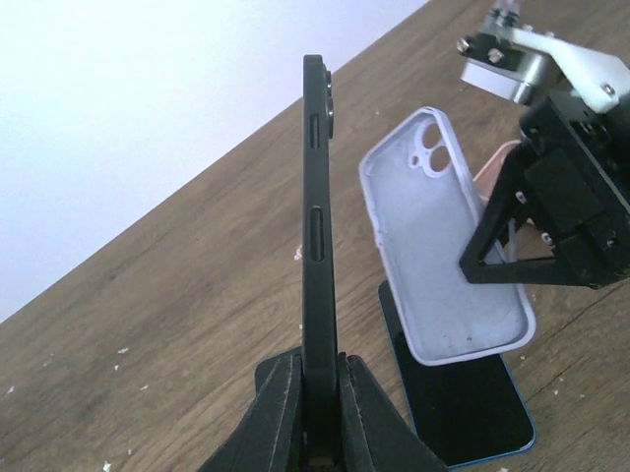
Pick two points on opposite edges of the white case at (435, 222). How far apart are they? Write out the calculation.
Actual size ≈ 14.9 cm
Edge pixels: (402, 123), (480, 356)
Apparent size = √((480 - 402)² + (356 - 123)²) = 246 px
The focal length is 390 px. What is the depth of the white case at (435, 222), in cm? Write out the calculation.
Depth = focal length · actual size / apparent size = 390 · 14.9 / 246 = 23.6 cm
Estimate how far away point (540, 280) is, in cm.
17.2
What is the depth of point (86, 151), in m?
0.527
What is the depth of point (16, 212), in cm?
52.8
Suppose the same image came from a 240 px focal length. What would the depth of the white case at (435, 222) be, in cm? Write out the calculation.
Depth = focal length · actual size / apparent size = 240 · 14.9 / 246 = 14.5 cm
